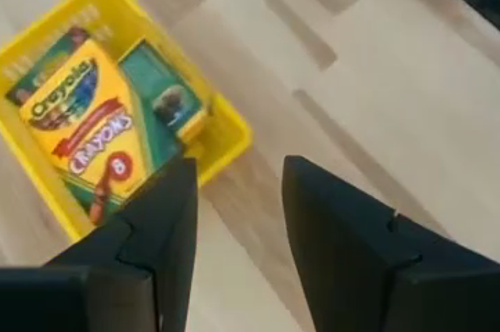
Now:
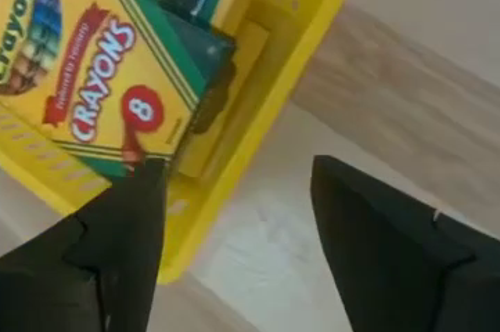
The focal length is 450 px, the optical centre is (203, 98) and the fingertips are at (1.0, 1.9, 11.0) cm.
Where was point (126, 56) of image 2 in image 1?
[122, 133]
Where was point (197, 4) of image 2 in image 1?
[172, 120]
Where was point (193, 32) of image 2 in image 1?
[165, 134]
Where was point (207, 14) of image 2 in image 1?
[176, 127]
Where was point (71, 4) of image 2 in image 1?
[103, 92]
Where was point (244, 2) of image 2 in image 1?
[198, 129]
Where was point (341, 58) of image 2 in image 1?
[242, 181]
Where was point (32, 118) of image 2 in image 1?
[46, 147]
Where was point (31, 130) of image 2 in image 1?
[41, 154]
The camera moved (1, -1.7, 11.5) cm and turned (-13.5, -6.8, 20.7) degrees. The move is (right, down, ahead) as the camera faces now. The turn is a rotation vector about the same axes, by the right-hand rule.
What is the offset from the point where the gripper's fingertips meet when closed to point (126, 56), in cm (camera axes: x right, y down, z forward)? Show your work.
Match in image 1: (122, 133)
Lens distortion: small
Corrected for the turn = (122, 133) rotated by (13.5, 6.8, -20.7) degrees = (174, 45)
Parallax in x = 174 - 126 = 48 px
Pixels from centre = 174 - 203 = -29 px
Depth = (focal length * move right - pixels from centre * move ahead) / parallax = (450 * 1 - (-29) * 11.5) / 48 = (450 - (-333.5)) / 48 = 783.5 / 48 = 16.3 cm
Right of the camera = (x - centre x) * depth / focal length = (126 - 203) * 16.3 / 450 = -2.8 cm
Down from the camera = (y - centre y) * depth / focal length = (56 - 98) * 16.3 / 450 = -1.5 cm
From the fingertips = (right, down, depth) - fingertips = (-2.8, -1.5, 16.3) - (1.0, 1.9, 11.0) = (-3.8, -3.4, 5.3) cm
If I closed now, would that point be between the fingertips? no
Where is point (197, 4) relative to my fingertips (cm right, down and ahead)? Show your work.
Match in image 1: (172, 120)
Lens distortion: small, but the parallax is too slight for a reliable depth
Depth by eye: about 16.0 cm
Right of the camera = (x - centre x) * depth / focal length = (197 - 203) * 16.0 / 450 = -0.2 cm
Down from the camera = (y - centre y) * depth / focal length = (4 - 98) * 16.0 / 450 = -3.3 cm
From the fingertips = (right, down, depth) - fingertips = (-0.2, -3.3, 16.0) - (1.0, 1.9, 11.0) = (-1.2, -5.2, 5.0) cm
If I closed now, would that point be between the fingertips? no
